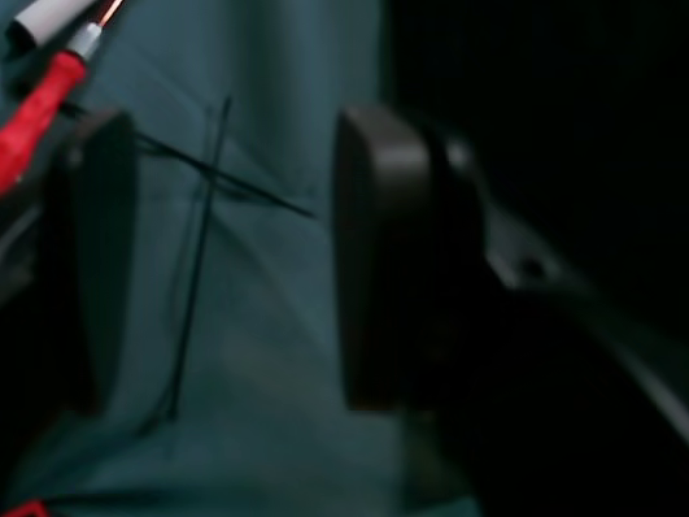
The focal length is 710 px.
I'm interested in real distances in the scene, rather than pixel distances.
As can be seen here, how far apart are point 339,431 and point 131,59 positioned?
0.19m

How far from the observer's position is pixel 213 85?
32.4cm

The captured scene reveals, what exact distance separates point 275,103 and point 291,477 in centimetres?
16.6

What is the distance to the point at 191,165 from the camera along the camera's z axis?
31.1 cm

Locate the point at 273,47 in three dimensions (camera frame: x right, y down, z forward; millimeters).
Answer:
(-35, -102, 336)

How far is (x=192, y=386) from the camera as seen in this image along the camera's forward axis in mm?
283

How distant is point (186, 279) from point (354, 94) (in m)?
0.12

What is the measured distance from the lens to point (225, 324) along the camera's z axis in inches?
11.55

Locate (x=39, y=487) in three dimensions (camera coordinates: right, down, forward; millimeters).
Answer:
(-116, 87, 260)

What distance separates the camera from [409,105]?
13.45 inches

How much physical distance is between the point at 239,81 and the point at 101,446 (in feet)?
0.57

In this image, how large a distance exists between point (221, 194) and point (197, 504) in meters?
0.13

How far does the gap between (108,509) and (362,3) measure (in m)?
0.26

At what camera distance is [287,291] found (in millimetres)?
304

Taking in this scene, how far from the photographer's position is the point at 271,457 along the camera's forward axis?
28.3 cm

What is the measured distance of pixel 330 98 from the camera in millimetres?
335

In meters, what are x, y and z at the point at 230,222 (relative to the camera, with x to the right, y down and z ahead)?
(-0.051, -0.016, 0.307)

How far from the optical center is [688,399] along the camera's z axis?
0.07m
